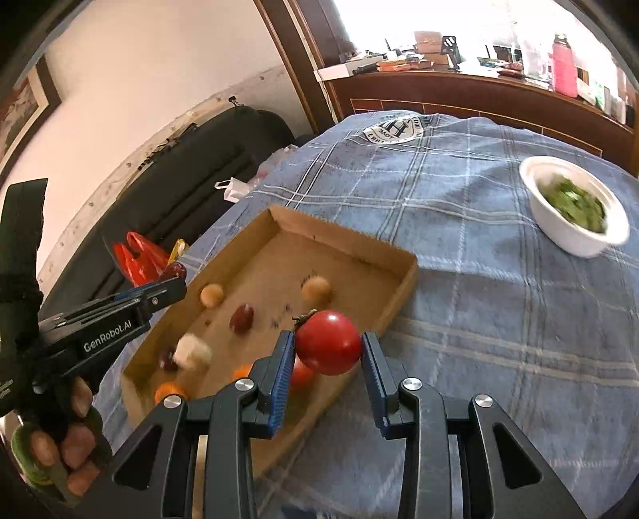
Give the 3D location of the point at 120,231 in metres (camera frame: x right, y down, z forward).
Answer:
(-0.905, -0.191, 0.795)

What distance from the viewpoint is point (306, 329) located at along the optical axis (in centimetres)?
11.5

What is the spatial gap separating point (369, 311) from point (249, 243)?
175 mm

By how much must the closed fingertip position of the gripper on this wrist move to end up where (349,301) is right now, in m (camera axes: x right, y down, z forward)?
(0.020, -0.013, 0.089)

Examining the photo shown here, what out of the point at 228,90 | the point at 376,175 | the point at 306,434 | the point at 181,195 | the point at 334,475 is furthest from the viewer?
the point at 228,90

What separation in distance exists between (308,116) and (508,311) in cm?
141.5

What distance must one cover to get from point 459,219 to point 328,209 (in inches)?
6.49

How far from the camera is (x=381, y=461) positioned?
0.427 feet

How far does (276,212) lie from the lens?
29.8cm

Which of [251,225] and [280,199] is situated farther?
[280,199]

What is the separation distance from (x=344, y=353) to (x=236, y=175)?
109.5 centimetres

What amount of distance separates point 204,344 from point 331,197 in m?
0.248

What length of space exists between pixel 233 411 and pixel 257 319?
179mm

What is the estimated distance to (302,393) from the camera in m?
0.178

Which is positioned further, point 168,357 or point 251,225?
point 251,225

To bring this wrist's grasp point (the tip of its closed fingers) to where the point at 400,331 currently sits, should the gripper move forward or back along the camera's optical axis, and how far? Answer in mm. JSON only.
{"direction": "forward", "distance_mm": 59}

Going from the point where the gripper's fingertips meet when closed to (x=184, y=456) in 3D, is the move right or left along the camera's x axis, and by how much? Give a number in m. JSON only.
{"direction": "left", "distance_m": 0.044}

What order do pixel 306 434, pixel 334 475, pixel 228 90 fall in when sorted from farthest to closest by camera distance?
pixel 228 90 → pixel 306 434 → pixel 334 475

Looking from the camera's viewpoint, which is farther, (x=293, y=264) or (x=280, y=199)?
(x=280, y=199)

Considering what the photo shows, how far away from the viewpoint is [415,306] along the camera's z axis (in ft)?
0.645

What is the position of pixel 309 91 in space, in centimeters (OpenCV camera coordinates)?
(-8.7, -98.7, 105.2)

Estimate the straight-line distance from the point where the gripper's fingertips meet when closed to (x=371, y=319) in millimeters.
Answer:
81

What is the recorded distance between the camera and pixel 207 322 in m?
0.260

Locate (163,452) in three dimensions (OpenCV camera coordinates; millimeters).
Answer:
(-44, 48, 42)

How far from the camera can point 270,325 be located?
22.9cm

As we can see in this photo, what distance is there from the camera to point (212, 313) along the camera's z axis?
0.267 metres

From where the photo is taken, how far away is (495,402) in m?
0.062
